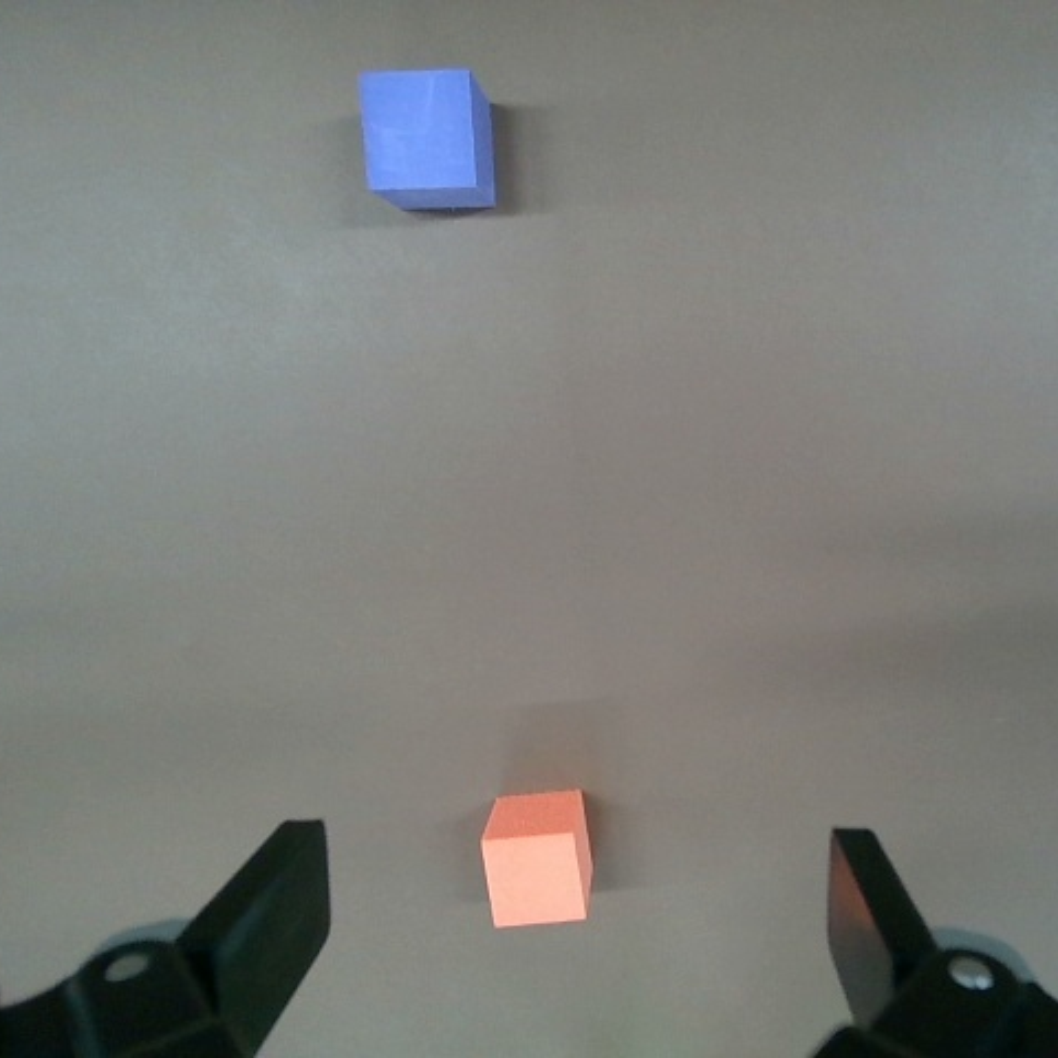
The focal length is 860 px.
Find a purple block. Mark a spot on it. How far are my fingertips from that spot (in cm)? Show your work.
Where the fingertips would meet: at (586, 842), depth ≈ 16.4 cm
Purple block: at (426, 137), depth ≈ 45.8 cm
Forward = object depth − fingertip depth = 45.8 − 16.4 = 29.4 cm
Right of the fingertips ≈ -10.6 cm
Down from the fingertips ≈ -27.3 cm
Straight-line distance = √(forward² + right² + down²) = √(29.4² + (-10.6)² + (-27.3)²) = 41.5 cm
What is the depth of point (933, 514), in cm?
55.7
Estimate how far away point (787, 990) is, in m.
0.63
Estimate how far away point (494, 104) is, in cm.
50.8
